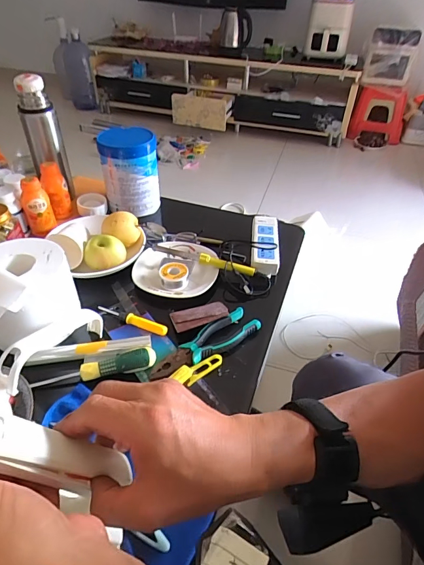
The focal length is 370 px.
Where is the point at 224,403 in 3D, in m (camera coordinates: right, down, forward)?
(0.017, 0.171, 0.520)

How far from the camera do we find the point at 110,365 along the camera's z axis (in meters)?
0.542

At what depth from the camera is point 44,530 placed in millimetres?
174

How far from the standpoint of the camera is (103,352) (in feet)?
1.857

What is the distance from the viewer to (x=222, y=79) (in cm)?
212.6

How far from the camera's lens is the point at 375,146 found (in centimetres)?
215.3

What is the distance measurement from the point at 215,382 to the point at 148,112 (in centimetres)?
213.3

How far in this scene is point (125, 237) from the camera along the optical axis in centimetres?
73.1

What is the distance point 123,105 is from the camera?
2266 millimetres

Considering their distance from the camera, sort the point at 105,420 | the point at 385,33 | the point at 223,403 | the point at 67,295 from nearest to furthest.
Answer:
the point at 105,420
the point at 223,403
the point at 67,295
the point at 385,33

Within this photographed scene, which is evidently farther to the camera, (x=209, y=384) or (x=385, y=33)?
(x=385, y=33)

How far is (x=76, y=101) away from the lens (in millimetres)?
2369

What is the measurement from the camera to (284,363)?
3.476 feet

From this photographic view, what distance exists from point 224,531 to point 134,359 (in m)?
0.378

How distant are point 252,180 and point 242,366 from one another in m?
1.792

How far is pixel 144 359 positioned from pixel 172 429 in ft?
1.010

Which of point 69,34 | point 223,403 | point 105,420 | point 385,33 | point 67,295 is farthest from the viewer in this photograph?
point 69,34

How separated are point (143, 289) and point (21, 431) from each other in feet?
1.437

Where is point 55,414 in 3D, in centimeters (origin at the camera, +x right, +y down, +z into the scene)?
(-21.1, 18.0, 50.3)

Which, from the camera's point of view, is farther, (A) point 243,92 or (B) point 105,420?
(A) point 243,92

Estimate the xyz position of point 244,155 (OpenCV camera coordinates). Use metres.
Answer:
(0.186, -0.727, 2.109)

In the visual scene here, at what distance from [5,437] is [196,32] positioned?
7.978ft
